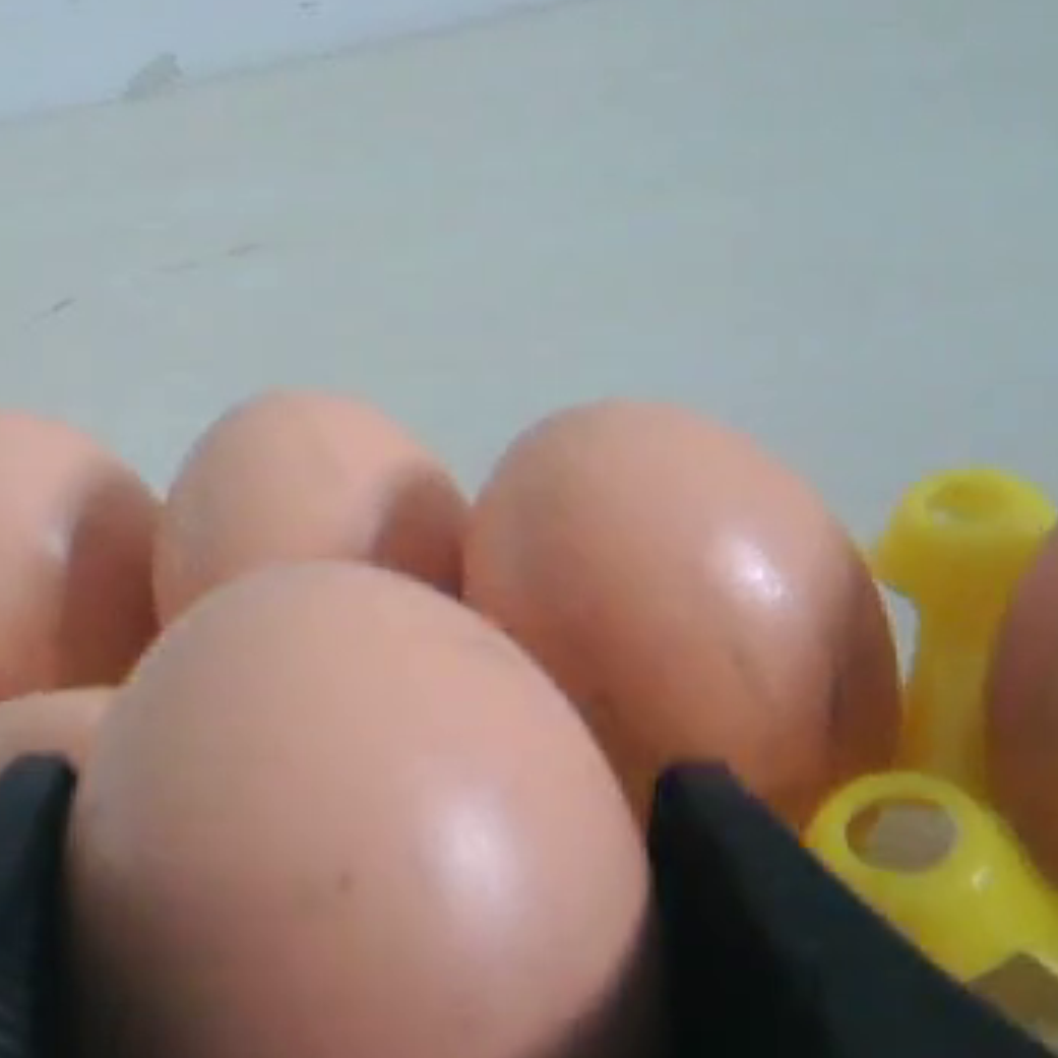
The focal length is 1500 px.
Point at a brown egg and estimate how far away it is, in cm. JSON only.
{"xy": [361, 867], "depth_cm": 8.9}
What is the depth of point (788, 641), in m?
0.143
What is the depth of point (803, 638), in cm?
14.4
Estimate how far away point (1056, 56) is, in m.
0.317
